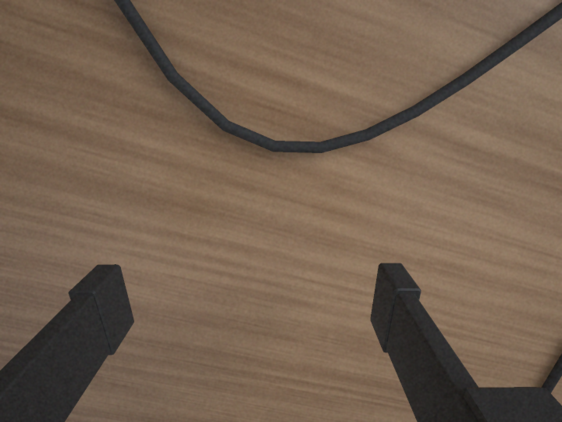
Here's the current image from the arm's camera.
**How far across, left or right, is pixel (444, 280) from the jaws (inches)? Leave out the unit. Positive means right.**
3.7

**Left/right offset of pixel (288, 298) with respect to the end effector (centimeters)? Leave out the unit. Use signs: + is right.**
1.5

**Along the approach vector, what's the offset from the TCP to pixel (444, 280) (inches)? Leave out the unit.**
1.3

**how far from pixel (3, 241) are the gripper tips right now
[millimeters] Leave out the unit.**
123

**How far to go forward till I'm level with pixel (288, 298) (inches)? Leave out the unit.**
1.3

